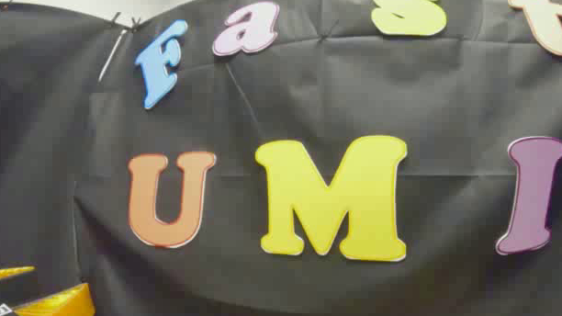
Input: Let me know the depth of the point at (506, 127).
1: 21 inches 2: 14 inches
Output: 1
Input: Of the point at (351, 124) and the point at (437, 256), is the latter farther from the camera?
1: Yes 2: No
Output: 2
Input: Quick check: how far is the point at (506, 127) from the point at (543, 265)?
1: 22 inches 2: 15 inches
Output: 2
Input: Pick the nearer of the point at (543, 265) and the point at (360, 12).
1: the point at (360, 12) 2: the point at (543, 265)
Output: 2
